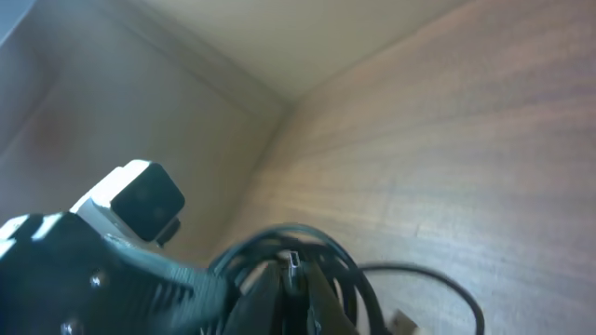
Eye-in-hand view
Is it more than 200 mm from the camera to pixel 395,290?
Yes.
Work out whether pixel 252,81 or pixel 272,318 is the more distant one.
Pixel 252,81.
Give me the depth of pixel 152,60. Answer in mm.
~904 mm.
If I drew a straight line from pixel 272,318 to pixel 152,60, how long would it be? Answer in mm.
~1006 mm.
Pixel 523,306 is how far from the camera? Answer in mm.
~213 mm.
